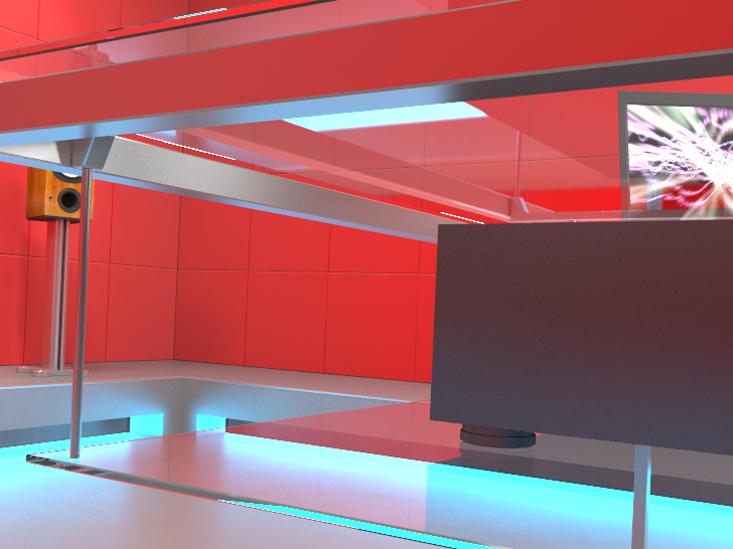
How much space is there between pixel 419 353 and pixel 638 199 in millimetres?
3310

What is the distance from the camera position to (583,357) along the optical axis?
23.1 inches

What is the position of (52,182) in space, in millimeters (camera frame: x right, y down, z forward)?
(-1250, -367, 3525)

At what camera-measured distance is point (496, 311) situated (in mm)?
620

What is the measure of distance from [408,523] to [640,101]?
240 millimetres

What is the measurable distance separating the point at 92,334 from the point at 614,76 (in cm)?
435

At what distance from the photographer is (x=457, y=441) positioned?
652mm

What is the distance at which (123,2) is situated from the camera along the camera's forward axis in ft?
14.9

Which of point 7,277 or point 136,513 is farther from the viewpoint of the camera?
point 7,277

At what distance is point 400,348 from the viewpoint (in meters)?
4.16

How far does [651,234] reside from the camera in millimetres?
570

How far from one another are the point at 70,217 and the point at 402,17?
3.48 metres

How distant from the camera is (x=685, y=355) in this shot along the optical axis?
1.82ft

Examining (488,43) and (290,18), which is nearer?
(488,43)

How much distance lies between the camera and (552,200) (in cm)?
86

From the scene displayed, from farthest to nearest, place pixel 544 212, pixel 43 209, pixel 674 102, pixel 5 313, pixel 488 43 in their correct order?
pixel 5 313 > pixel 43 209 > pixel 544 212 > pixel 674 102 > pixel 488 43

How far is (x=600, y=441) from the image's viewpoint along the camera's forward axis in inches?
27.2

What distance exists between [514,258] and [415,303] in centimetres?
353

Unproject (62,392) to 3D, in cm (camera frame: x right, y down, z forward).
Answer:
(-112, 44, 324)

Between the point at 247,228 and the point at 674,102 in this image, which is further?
the point at 247,228

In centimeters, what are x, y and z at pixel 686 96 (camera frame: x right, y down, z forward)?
(16, -9, 45)

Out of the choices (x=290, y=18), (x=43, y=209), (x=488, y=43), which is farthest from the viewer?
(x=43, y=209)

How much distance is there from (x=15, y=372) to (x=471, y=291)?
339 cm
